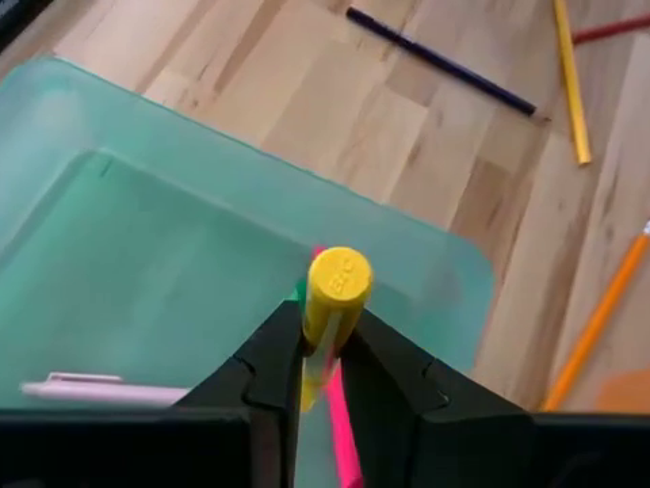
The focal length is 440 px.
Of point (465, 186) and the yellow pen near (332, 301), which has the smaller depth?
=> the yellow pen near (332, 301)
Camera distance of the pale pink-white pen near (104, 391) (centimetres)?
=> 21.3cm
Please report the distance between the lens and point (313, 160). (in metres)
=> 0.291m
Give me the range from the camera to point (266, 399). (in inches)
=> 2.4in
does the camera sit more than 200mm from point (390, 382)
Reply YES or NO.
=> NO
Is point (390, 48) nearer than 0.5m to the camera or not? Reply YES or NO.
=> YES
